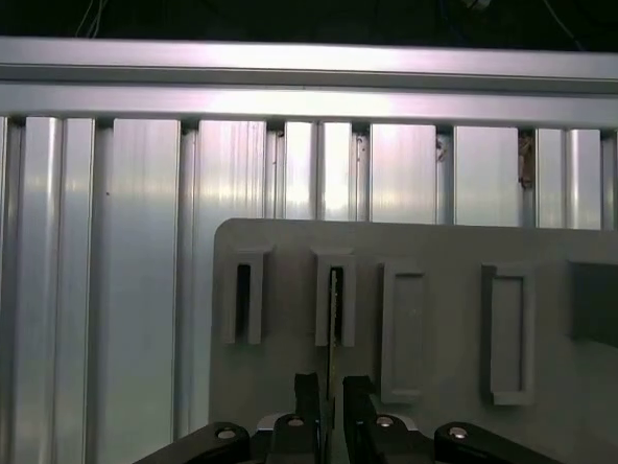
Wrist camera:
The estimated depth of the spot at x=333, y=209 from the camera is 19.1 centimetres.
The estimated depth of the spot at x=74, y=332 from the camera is 18.5 centimetres.
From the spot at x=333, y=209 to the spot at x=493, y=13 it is 112.7 centimetres.
